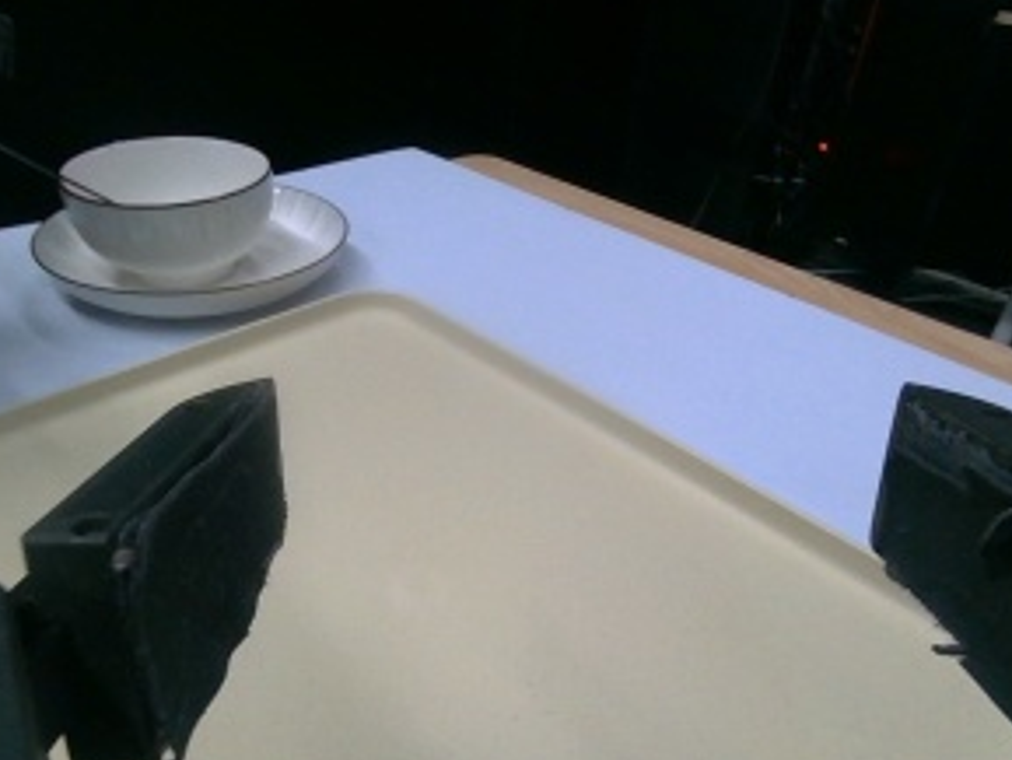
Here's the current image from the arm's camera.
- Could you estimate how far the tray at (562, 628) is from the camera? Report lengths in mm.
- about 268 millimeters
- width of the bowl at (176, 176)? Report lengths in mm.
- about 102 millimeters
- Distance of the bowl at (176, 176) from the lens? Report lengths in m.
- about 0.476 meters
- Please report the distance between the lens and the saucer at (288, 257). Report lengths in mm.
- about 479 millimeters
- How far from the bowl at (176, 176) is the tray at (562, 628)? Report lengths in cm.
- about 37.6 centimeters
